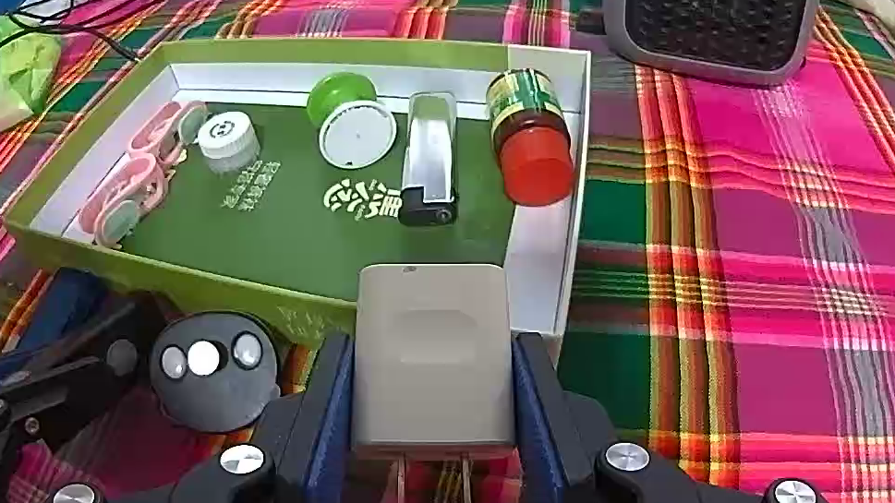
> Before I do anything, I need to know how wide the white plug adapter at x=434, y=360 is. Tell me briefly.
Looks like 3.1cm.
